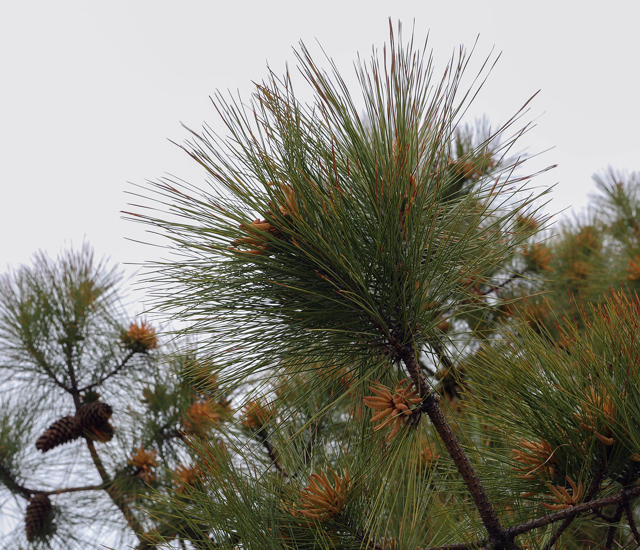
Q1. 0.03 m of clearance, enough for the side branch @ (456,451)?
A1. yes

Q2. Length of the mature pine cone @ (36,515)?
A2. 0.08 m

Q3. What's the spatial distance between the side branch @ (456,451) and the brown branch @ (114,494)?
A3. 0.69 m

